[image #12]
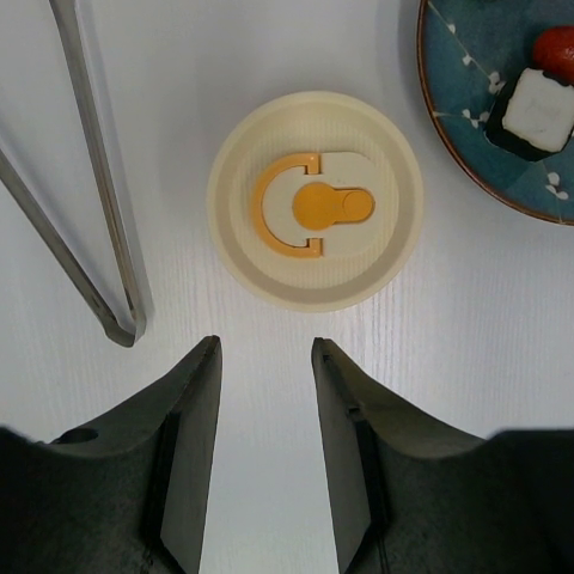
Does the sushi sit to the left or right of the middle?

right

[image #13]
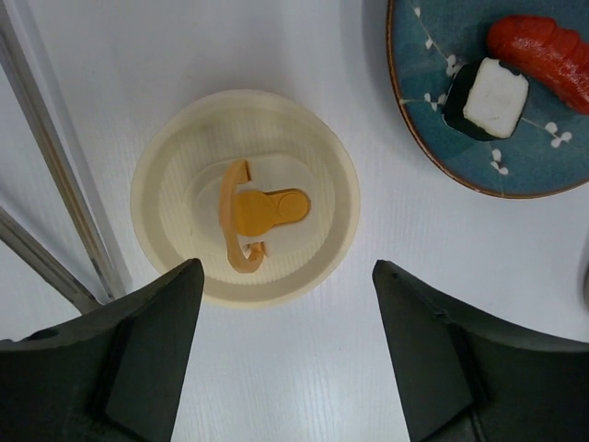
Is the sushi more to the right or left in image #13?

right

